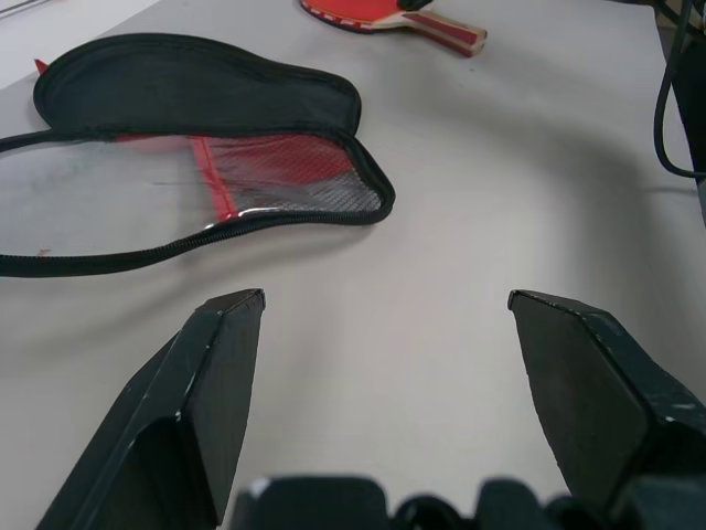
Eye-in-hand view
[request] From the camera, how far is the spot at (363, 42)? (in cm)
[reply] 43.2
[request] how far is the spot at (412, 53) from the spot at (678, 213) in real life
(in cm)
[reply] 27.2
[request] Using depth, how far is the spot at (581, 220) from the spot at (363, 42)? (in cm)
[reply] 27.8
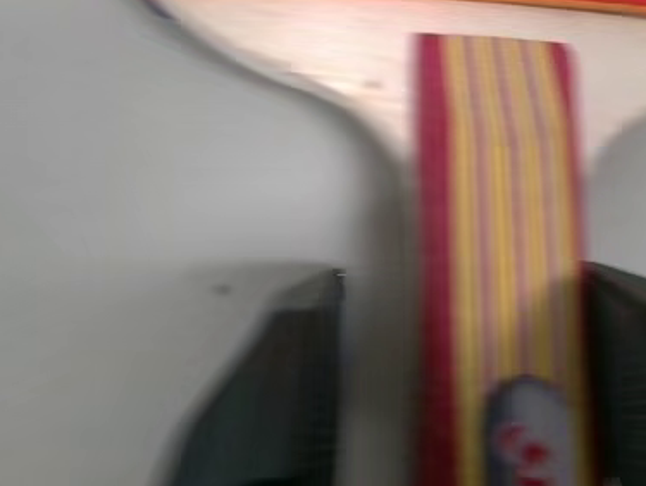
[request] From the camera, how far is the spot at (309, 95)? (in cm)
[reply] 12.3
[request] how far is the spot at (247, 104) from the spot at (545, 424) in real life
(in cm)
[reply] 7.3
[request] Using depth, how far is the spot at (309, 95) from the spot at (448, 92)? (in cm)
[reply] 3.4
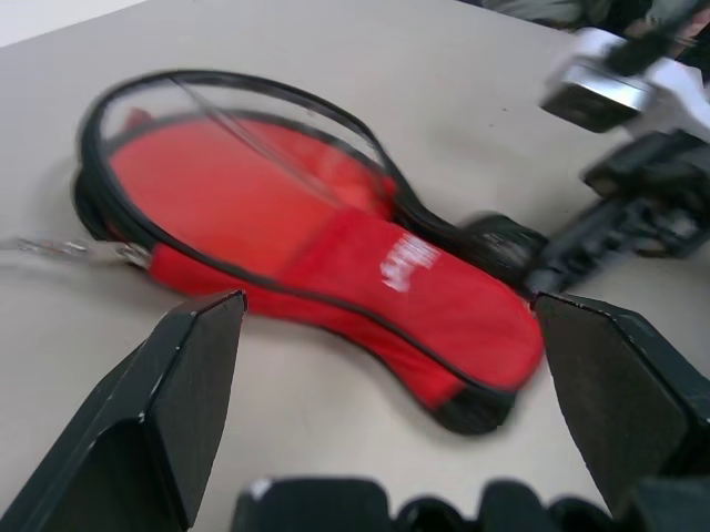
[request] From the camera, how far is the spot at (655, 212)? (in cm)
[reply] 20.5
[request] how far is the spot at (7, 272) from the spot at (419, 330) in real life
(in cm)
[reply] 18.8
[request] Using depth, how far is the spot at (540, 244) from the spot at (655, 212)? (in cm)
[reply] 5.3
